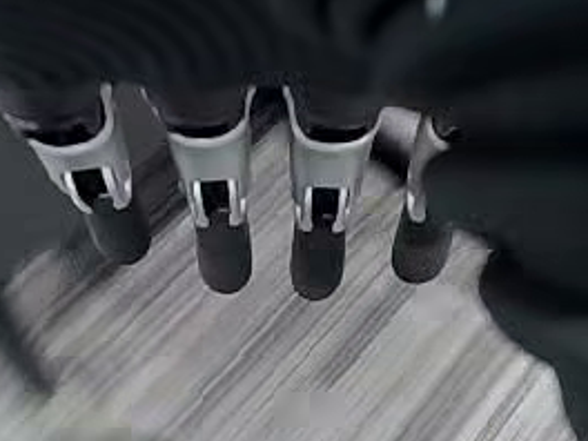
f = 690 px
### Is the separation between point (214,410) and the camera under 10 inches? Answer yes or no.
No

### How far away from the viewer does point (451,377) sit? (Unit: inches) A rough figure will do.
27 inches

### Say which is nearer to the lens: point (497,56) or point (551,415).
Point (497,56)

